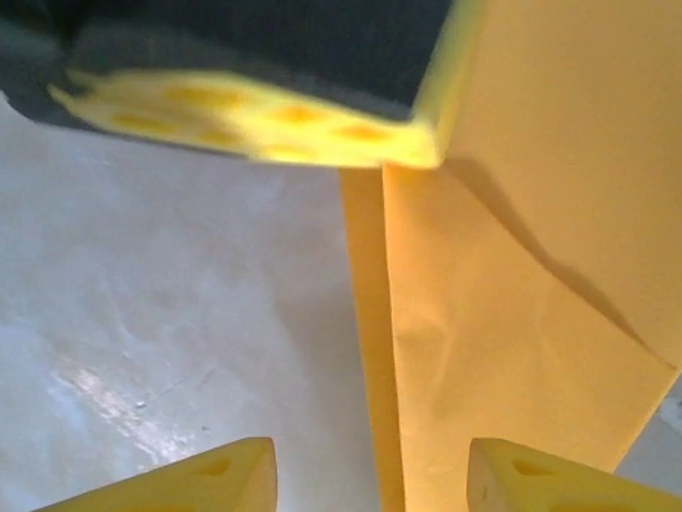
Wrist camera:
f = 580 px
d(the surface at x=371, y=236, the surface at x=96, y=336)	73 millimetres.
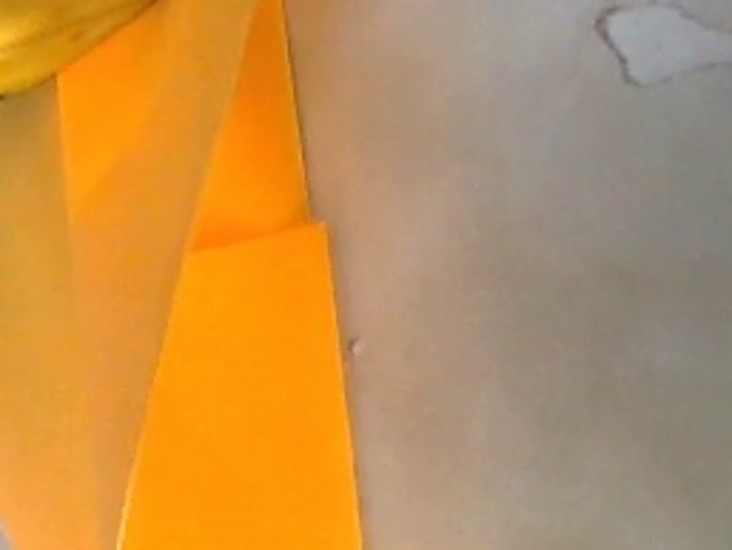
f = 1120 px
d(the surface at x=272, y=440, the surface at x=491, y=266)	31 millimetres.
